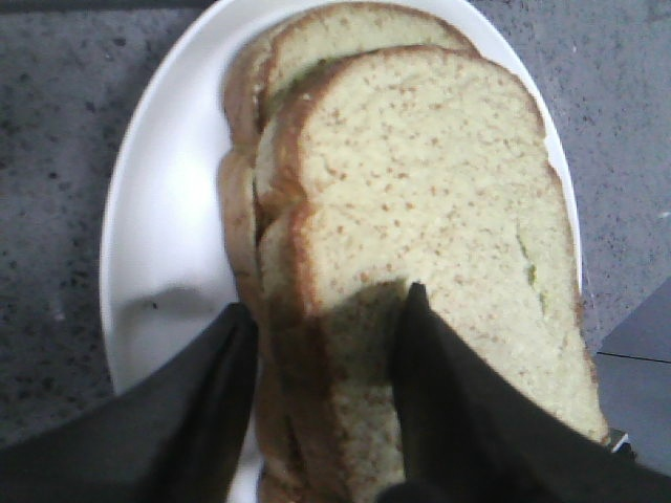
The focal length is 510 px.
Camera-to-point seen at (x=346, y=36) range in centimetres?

14.6

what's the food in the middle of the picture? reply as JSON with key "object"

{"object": "bread"}

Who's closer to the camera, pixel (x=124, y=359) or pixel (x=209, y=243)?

pixel (x=124, y=359)

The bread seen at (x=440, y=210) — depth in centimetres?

14.1

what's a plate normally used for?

Holding or serving food.

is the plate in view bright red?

No, it's white.

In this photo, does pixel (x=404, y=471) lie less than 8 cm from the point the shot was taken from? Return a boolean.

False

